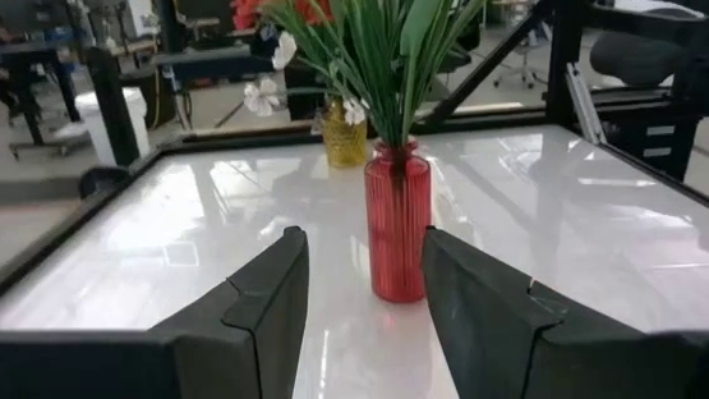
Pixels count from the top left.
Q: hey which is further back, the yellow vase near (344, 136) or the bloom near (262, 100)
[1] the yellow vase [2] the bloom
A: [1]
Q: Is the bloom near (262, 100)'s width under 5 centimetres?
[1] No [2] Yes
A: [2]
